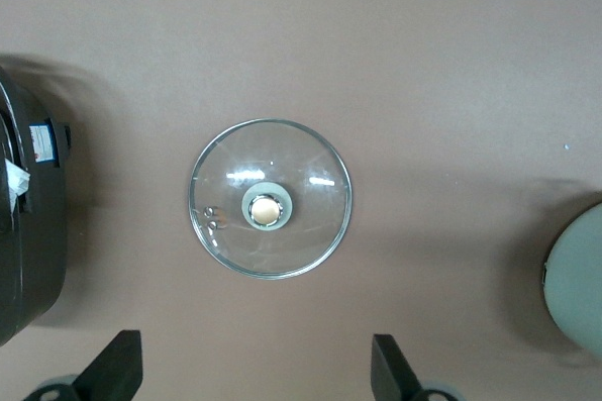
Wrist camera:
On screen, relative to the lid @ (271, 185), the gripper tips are lower.
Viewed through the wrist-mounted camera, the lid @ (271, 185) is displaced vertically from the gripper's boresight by 5.9 cm up.
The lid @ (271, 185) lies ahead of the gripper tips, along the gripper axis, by 38.8 cm.
